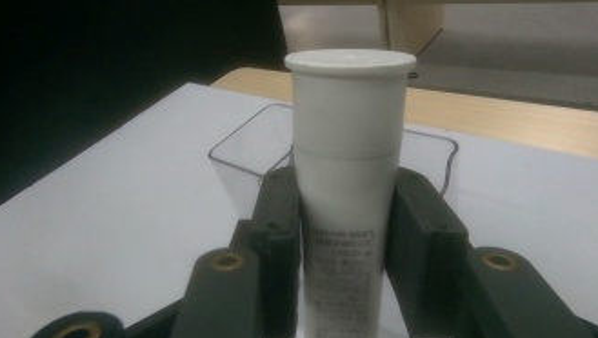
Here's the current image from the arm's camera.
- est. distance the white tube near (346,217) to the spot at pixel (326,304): 2.2 cm
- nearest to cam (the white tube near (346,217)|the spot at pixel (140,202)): the white tube near (346,217)
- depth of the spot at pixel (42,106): 87.0 cm
